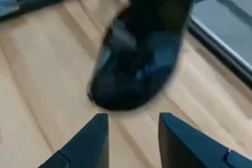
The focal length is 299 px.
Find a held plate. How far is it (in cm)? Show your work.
Pixel: (136, 67)
Endpoints: (105, 38), (177, 61)
Apparent span = sqrt((177 - 105)**2 + (61 - 38)**2) = 76 px
Actual span ~ 5.8 cm
Distance from the camera = focal length * actual span / apparent span = 299 * 5.8 / 76 = 22.8 cm
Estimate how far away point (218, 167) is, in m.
0.07
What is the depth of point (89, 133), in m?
0.09
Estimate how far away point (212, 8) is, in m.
2.01
